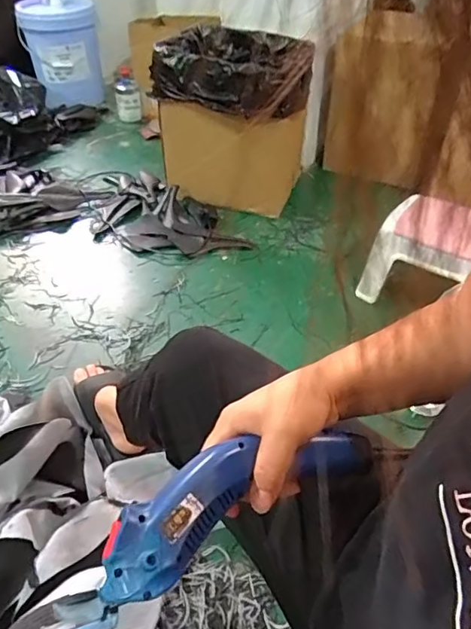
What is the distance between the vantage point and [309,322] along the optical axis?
3.784 ft

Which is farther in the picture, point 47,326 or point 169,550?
point 47,326

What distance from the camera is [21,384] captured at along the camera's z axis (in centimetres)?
101.0

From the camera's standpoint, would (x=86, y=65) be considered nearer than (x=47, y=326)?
No

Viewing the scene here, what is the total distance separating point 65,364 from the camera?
1040 millimetres

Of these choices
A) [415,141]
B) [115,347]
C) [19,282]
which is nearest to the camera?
[115,347]

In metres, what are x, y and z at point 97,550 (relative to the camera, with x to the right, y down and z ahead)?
(-0.190, 0.325, 0.685)

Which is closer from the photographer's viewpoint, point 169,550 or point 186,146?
point 169,550

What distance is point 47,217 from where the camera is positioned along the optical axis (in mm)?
1402

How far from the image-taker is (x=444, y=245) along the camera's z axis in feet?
3.543

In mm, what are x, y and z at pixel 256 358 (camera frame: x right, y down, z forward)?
(22, 48, 534)

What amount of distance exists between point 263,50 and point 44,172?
0.748 metres

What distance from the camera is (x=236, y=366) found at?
52.8cm

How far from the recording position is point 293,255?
1327mm

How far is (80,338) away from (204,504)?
852mm

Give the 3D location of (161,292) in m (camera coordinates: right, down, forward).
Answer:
(-0.182, -0.053, 1.221)

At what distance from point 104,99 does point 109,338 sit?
1468 millimetres

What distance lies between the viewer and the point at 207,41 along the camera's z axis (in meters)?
1.373

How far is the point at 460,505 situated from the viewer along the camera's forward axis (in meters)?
0.255

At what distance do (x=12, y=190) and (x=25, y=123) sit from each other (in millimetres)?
377

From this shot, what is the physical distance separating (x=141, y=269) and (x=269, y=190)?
2.573ft

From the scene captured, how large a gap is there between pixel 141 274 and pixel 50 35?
3.578ft

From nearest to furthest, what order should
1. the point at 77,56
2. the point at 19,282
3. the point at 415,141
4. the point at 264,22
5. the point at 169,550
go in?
the point at 169,550, the point at 19,282, the point at 264,22, the point at 415,141, the point at 77,56
